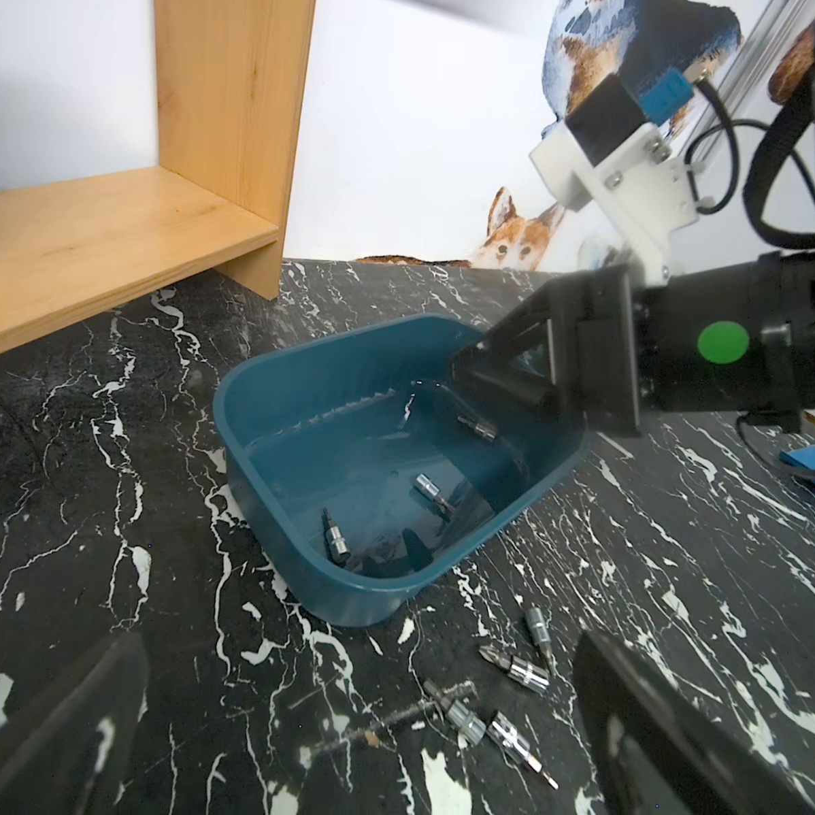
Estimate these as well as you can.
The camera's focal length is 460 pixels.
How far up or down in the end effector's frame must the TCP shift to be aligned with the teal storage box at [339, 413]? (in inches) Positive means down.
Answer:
3.4
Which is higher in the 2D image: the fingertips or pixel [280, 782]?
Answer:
the fingertips
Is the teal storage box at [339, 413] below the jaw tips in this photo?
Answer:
no
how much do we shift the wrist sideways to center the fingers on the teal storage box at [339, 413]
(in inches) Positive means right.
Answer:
-0.8
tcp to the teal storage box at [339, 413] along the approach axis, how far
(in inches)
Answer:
10.0
